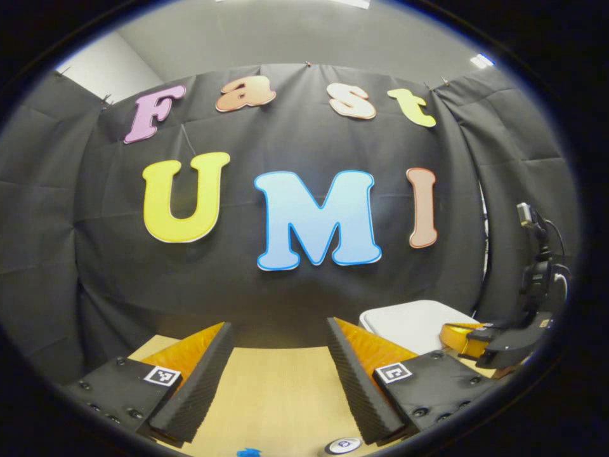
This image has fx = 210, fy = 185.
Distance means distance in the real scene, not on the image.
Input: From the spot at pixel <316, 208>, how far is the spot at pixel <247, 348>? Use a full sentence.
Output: A string stretched from the spot at pixel <316, 208> to the spot at pixel <247, 348> would measure 61.4 centimeters.
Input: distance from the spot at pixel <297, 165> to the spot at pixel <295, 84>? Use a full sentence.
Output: The actual distance between the spot at pixel <297, 165> and the spot at pixel <295, 84> is close to 46.5 centimeters.
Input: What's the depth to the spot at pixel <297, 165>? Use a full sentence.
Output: The spot at pixel <297, 165> is at a depth of 64.1 centimeters.
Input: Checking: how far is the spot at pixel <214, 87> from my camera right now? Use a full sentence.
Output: Seen from the camera, the spot at pixel <214, 87> lies at a depth of 62.7 centimeters.
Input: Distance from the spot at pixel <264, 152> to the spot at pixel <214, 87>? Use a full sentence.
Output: As the crow flies, the spot at pixel <214, 87> to the spot at pixel <264, 152> is 49.0 centimeters.
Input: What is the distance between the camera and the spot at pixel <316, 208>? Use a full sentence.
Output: From where the picture was taken, the spot at pixel <316, 208> is about 63.1 centimeters away.
